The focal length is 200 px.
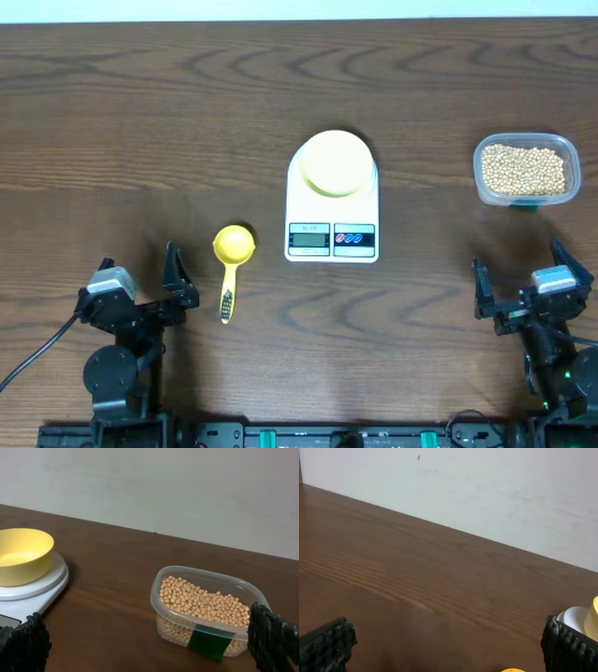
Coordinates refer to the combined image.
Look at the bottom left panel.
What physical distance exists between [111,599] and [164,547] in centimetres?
24.5

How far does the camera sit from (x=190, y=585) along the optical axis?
1.045 ft

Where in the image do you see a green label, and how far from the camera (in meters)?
(209,642), 0.256 meters

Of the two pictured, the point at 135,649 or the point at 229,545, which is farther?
the point at 229,545

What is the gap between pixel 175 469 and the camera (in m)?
0.519

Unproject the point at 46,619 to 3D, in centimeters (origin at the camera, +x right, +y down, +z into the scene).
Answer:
(-15.4, 8.9, 29.4)

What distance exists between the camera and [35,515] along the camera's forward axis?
0.621 meters

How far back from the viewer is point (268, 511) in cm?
53.0

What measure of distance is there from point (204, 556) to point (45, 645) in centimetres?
48.8

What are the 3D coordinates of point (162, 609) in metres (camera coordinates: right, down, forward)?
(0.016, 0.060, 0.246)

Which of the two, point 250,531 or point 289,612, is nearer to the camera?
point 289,612

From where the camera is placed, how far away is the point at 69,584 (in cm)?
36.7

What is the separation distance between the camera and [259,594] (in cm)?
29.6

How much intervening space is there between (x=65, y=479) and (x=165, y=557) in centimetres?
37.4

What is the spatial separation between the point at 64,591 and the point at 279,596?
1.408ft

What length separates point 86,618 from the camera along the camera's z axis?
12.07 inches

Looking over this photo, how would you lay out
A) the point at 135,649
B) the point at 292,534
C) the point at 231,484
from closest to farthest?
the point at 135,649 → the point at 231,484 → the point at 292,534

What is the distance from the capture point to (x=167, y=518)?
23.03 inches
